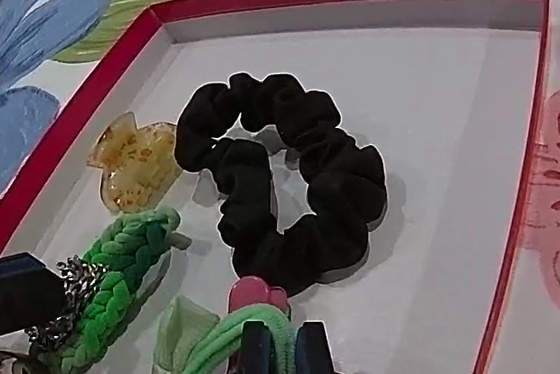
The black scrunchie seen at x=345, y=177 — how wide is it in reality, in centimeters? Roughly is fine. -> 5 centimeters
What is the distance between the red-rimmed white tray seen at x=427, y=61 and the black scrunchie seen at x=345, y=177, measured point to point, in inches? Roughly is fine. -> 3 inches
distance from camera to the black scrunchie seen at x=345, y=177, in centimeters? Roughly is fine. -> 15 centimeters
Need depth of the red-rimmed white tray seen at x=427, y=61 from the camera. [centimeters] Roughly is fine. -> 19 centimeters
